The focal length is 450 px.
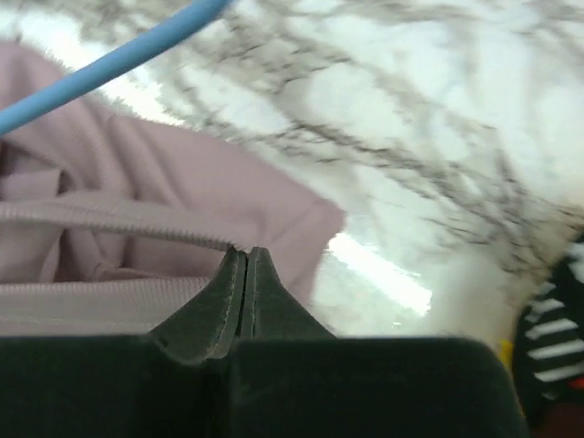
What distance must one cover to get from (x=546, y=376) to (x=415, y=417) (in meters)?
0.207

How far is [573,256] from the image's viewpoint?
0.212 m

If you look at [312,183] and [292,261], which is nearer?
[292,261]

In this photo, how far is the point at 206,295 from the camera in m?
0.100

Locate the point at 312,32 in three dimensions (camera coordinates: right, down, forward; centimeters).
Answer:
(1.3, -11.6, 27.6)

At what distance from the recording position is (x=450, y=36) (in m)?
0.282

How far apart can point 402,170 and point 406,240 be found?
0.138ft

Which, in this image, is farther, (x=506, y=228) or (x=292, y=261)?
(x=506, y=228)

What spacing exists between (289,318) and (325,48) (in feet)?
0.745

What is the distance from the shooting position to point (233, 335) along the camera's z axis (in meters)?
0.080

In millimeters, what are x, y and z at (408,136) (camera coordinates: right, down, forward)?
(71, -50, 276)

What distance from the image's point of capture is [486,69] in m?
0.282

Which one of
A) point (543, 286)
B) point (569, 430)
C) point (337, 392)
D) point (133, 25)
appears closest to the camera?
point (337, 392)

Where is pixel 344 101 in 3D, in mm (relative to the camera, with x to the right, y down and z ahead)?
(32, -72, 275)

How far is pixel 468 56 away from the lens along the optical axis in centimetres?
28.2

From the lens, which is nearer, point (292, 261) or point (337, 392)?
point (337, 392)

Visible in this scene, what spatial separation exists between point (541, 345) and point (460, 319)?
2.64 inches

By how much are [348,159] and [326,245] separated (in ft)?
0.184

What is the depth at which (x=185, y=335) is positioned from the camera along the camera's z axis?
78mm

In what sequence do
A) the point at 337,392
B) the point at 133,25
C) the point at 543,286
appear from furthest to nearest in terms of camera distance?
the point at 133,25 → the point at 543,286 → the point at 337,392

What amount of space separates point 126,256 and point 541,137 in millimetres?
257

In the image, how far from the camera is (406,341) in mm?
35

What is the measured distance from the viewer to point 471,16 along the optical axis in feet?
0.931
